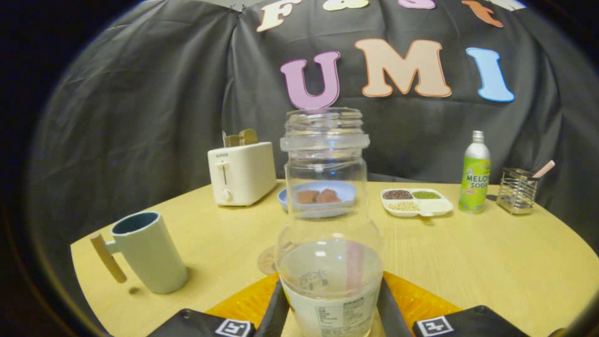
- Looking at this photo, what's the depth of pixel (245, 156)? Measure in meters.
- I'd estimate 0.520 m.
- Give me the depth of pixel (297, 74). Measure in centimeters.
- Roughly 89.1 cm.
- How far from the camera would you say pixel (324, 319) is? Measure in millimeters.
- It's 85 mm away.
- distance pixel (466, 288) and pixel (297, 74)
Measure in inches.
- That's roughly 40.6 in.
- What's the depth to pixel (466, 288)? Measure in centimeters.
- About 13.4 cm.
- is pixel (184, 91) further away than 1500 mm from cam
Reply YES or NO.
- NO.
